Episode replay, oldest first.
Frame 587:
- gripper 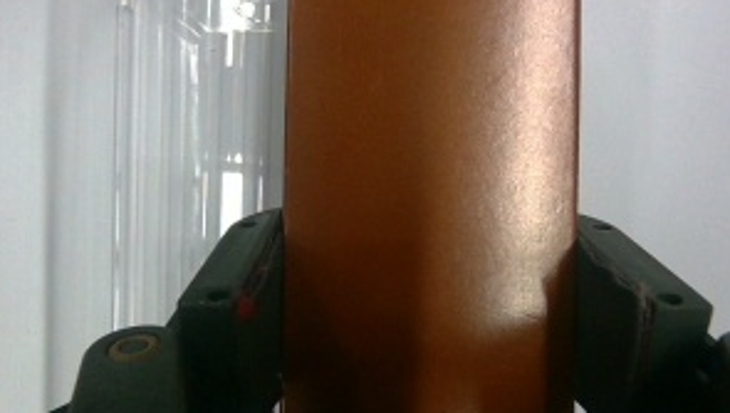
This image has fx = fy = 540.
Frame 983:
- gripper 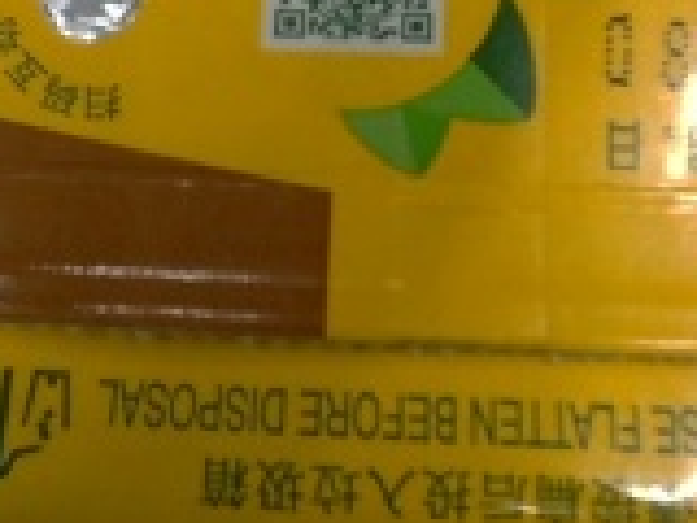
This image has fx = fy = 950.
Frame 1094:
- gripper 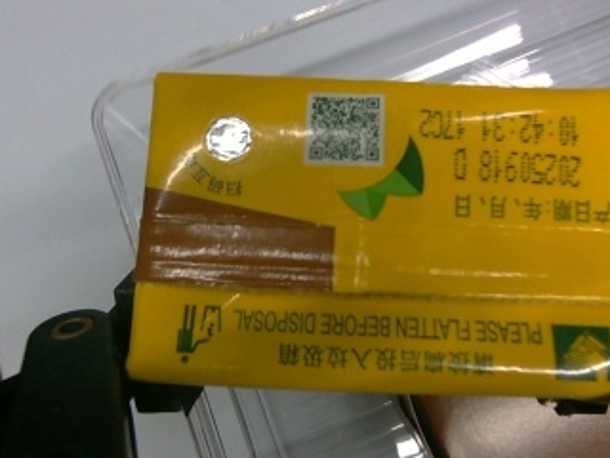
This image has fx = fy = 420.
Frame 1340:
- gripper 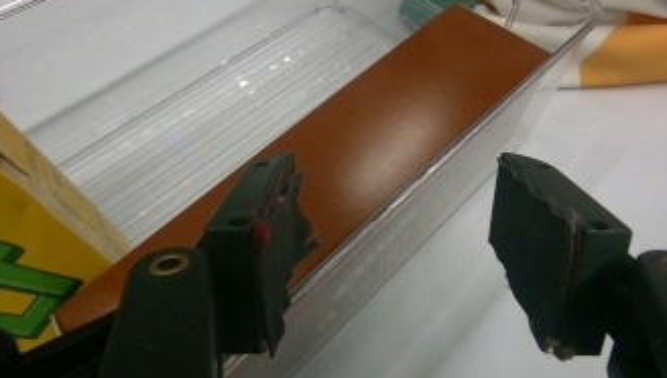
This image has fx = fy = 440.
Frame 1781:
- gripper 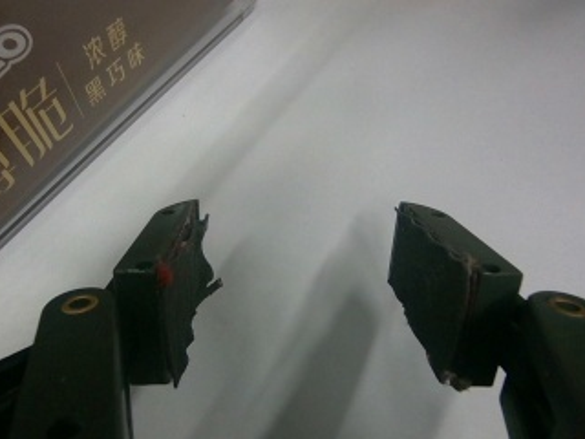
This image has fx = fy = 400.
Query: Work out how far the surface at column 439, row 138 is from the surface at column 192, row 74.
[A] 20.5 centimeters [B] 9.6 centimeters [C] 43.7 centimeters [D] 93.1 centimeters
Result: [B] 9.6 centimeters
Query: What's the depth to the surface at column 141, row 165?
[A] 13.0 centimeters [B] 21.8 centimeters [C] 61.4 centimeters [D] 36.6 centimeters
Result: [A] 13.0 centimeters
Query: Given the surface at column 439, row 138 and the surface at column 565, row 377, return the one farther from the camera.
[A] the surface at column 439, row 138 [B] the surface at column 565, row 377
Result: [A] the surface at column 439, row 138
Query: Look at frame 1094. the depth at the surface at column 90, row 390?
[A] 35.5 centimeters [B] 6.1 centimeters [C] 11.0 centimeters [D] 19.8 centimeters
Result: [B] 6.1 centimeters
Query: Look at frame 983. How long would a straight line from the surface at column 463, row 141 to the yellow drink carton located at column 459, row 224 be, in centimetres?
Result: 0.6 centimeters
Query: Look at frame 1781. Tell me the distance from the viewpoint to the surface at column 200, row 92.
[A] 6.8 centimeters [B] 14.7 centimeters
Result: [B] 14.7 centimeters
